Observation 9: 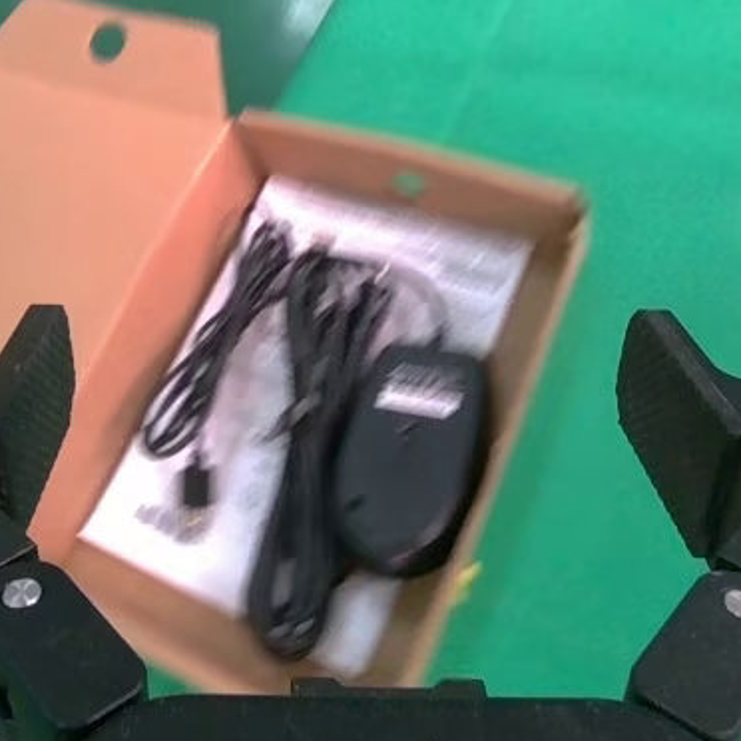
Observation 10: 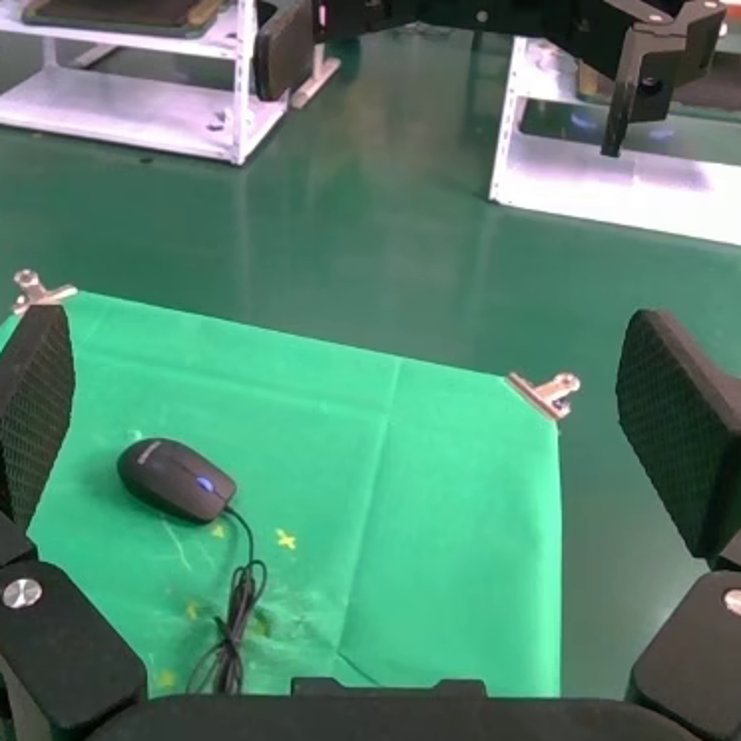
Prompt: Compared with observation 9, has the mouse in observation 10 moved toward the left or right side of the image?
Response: left

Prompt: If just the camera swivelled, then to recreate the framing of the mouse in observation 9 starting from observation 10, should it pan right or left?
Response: left

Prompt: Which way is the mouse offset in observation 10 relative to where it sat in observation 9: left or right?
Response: left

